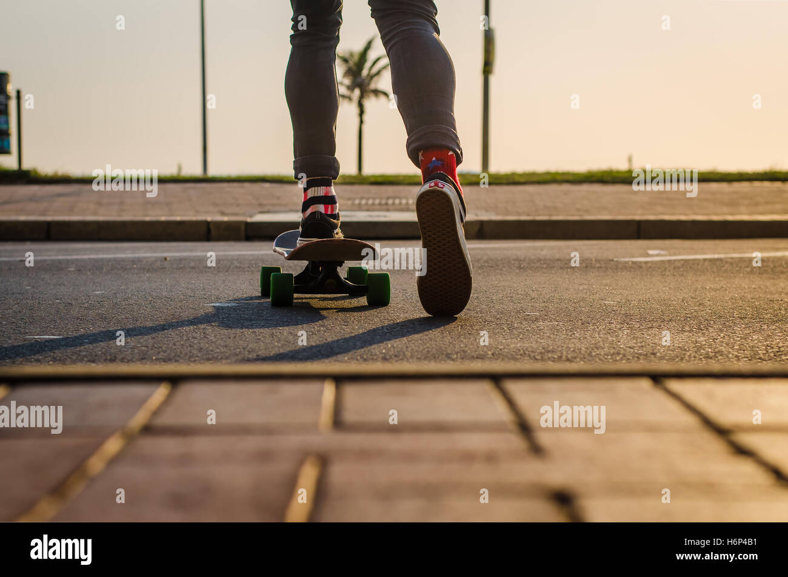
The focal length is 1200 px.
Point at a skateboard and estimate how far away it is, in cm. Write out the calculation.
Pixel: (323, 271)
Edges: (262, 268), (388, 274)
Span in pixels = √((388 − 262)² + (274 − 268)²) = 126 px
Physical span ≈ 23.1 cm
Distance = focal length × physical span / span in pixels = 1200 × 23.1 / 126 = 220.0 cm
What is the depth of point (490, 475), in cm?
129.6
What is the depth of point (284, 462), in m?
1.318
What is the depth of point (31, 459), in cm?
131.4
